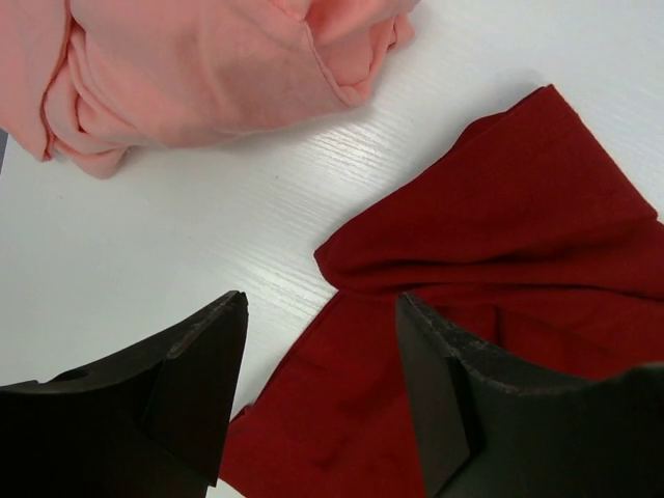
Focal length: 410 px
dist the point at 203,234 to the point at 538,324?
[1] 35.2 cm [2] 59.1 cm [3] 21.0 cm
[3]
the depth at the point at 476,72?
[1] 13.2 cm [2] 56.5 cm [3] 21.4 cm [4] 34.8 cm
[3]
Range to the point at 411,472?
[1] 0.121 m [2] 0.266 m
[2]
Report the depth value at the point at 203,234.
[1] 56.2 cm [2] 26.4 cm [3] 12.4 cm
[2]
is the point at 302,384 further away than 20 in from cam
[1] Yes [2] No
[2]
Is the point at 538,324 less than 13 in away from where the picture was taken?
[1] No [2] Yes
[2]
